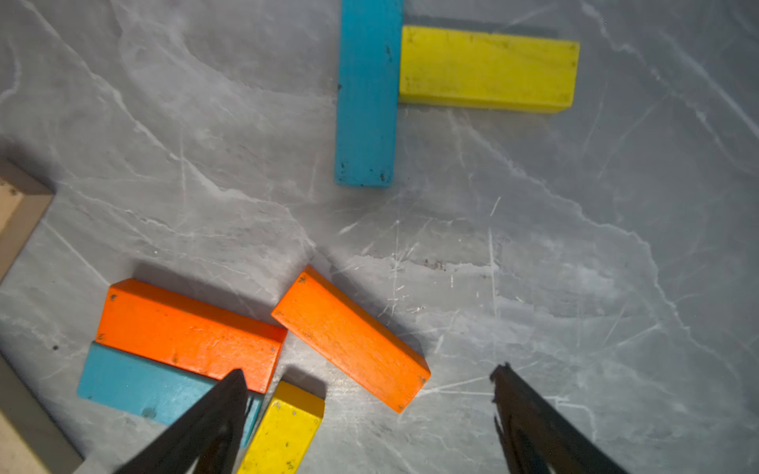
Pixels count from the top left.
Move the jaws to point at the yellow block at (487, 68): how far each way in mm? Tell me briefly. The offset is 56mm to the right and 97mm up.
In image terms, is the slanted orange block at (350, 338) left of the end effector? Yes.
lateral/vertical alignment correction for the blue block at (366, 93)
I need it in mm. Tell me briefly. Approximately 4mm to the left and 86mm up.
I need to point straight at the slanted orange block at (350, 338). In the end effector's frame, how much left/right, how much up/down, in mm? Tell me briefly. It's 12mm to the left and 25mm down.
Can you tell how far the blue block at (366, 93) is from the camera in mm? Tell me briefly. I'd estimate 129mm.
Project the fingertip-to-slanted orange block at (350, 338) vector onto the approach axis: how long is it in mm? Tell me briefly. 43mm from the fingertips.
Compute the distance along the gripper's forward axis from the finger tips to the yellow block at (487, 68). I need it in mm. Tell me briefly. Estimated 90mm.
